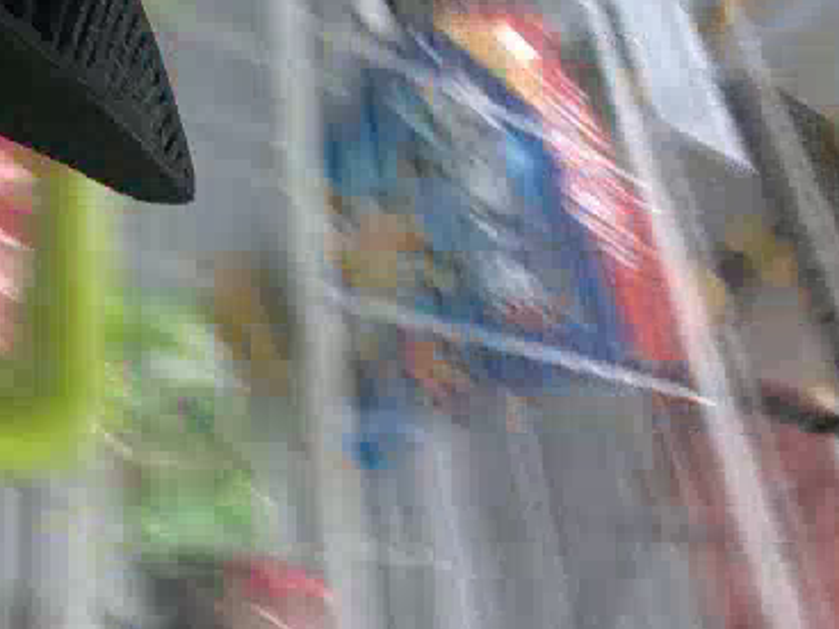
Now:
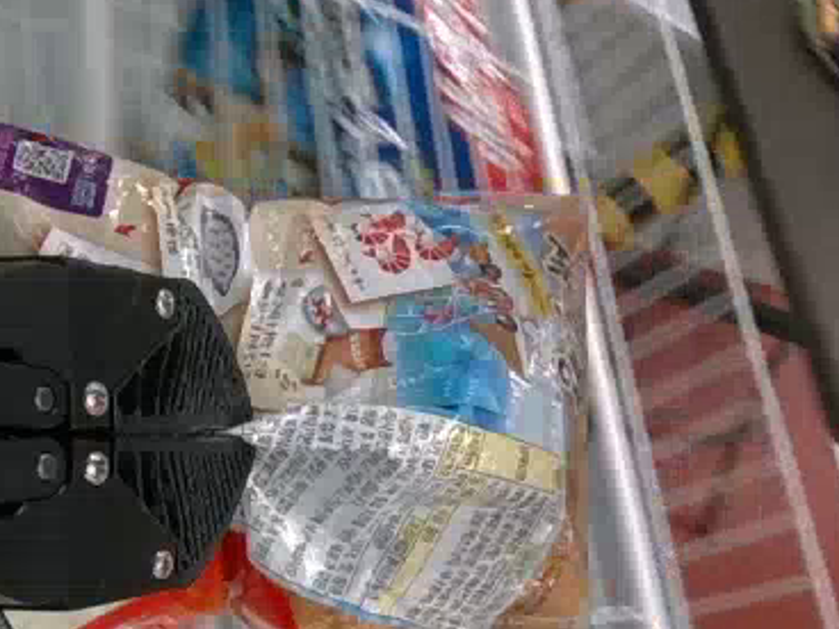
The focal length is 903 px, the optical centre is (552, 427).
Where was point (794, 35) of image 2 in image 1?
[831, 151]
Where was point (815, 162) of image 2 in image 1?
out of view
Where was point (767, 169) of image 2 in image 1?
[818, 274]
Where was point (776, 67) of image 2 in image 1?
[818, 180]
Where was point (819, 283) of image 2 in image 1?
out of view
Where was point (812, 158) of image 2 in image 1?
out of view
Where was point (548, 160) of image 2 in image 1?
[664, 257]
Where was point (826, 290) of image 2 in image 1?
out of view
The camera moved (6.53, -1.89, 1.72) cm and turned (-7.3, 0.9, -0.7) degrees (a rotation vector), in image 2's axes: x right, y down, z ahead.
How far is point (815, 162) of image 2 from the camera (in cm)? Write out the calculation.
Match in image 1: out of view, so can't triangulate
Estimated depth: about 124.0 cm
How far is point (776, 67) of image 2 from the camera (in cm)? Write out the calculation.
Match in image 1: (818, 180)
Lens distortion: small
With the camera's turn undone = (818, 180) rotated by (7.3, -0.9, 0.7) degrees = (818, 56)
Parallax in x = 818 - 776 = 42 px
Pixels from centre = 818 - 552 = 266 px
Depth = (focal length * move right - pixels from centre * move ahead) / parallax = (903 * 6.53 - 266 * 1.72) / 42 = (5896.59 - 457.52) / 42 = 5439.07 / 42 = 129.5 cm
